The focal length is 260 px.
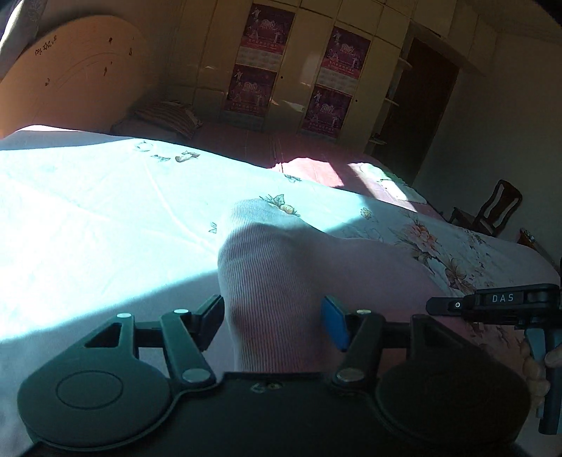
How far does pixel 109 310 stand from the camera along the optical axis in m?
0.184

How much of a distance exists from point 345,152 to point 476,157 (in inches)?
77.63

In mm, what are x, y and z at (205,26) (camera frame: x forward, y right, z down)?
(1677, -613, -1876)

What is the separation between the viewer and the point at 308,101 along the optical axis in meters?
2.238

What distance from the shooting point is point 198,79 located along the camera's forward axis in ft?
6.566

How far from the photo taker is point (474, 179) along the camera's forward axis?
7.817 ft

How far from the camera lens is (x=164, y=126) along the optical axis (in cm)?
135.0

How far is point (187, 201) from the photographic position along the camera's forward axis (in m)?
0.340

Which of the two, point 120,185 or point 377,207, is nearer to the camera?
point 120,185

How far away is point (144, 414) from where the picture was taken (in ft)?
0.145

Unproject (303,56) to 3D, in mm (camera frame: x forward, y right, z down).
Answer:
(1953, 264, -1666)

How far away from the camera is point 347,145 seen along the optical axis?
2.543 metres

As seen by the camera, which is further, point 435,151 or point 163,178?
point 435,151

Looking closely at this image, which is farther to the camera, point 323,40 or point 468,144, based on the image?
point 468,144

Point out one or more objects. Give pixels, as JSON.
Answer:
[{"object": "pink ribbed garment", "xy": [281, 267]}]

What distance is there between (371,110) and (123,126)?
2270mm

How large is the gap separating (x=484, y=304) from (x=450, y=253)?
0.325m

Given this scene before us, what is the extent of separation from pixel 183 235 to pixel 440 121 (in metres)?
3.852
